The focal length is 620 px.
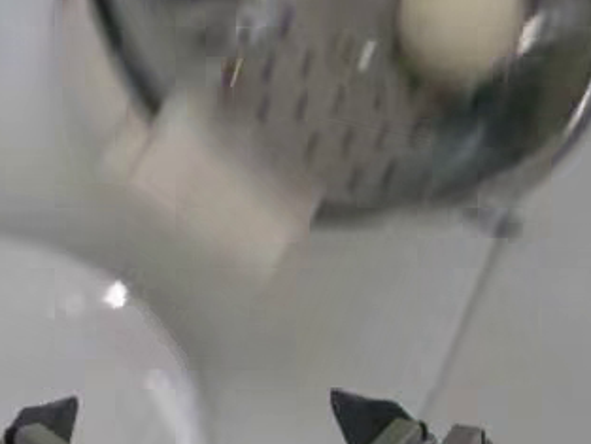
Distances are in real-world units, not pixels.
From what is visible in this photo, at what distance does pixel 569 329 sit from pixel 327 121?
0.40 meters

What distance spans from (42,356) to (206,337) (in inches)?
5.03

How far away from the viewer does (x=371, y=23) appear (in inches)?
15.02

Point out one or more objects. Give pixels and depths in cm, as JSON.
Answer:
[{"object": "steamer", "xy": [329, 114], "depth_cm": 36.8}]

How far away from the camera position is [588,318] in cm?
65.8

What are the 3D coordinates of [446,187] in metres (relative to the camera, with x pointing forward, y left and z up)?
(0.359, -0.079, 0.018)

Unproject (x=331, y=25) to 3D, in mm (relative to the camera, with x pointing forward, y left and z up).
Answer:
(369, -18, 110)

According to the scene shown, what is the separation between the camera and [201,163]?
26.9cm

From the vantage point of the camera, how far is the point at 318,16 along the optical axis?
1.196 feet

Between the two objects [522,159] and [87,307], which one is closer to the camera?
[522,159]

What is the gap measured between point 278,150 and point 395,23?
0.349ft

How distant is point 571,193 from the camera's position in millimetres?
656

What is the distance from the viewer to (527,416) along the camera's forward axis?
616 mm

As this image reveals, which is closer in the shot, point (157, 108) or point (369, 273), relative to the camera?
point (157, 108)

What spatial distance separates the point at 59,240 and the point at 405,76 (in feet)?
0.83

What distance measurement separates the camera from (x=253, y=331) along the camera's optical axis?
49.8cm

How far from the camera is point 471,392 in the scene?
587 mm

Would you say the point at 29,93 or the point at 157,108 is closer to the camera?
the point at 157,108
